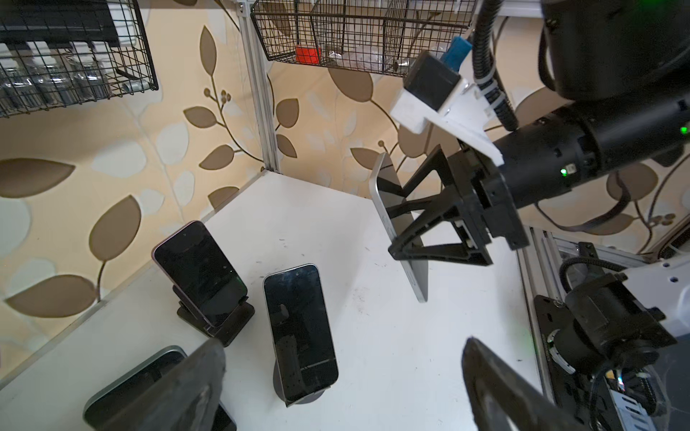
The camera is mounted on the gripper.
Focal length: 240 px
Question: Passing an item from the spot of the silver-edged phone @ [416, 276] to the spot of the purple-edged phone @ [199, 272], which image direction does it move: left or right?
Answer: Left

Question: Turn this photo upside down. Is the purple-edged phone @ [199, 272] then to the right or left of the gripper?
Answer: Right

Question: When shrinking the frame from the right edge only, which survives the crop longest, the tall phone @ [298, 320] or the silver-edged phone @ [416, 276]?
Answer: The tall phone

